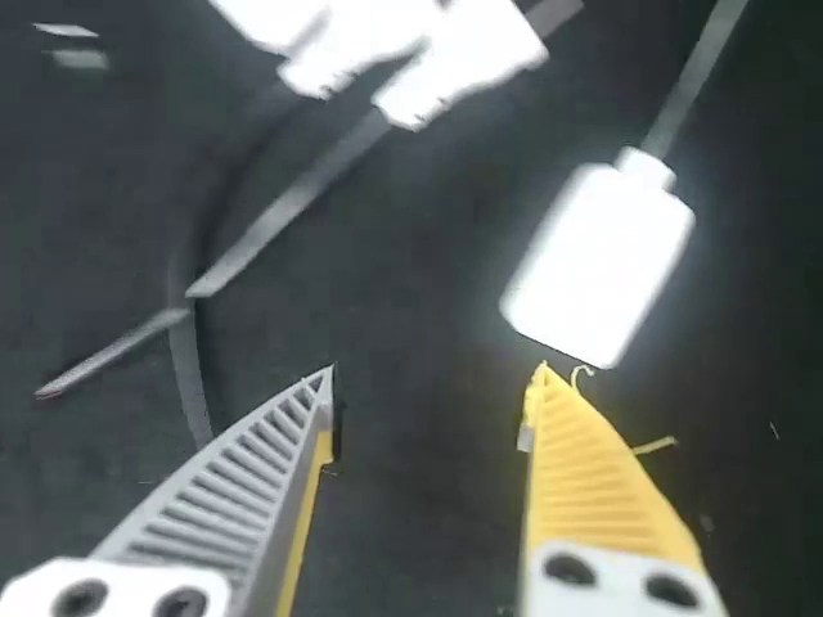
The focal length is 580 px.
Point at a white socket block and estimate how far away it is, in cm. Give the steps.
Pixel: (598, 264)
Opposite edges: (548, 346), (657, 160)
Apparent span = √((657 − 548)² + (346 − 160)²) = 216 px
Real span ≈ 5.2 cm
Distance from the camera = focal length × real span ÷ apparent span = 580 × 5.2 ÷ 216 = 14.0 cm
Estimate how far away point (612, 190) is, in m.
0.138
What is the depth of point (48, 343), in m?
0.174
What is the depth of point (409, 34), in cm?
13.7
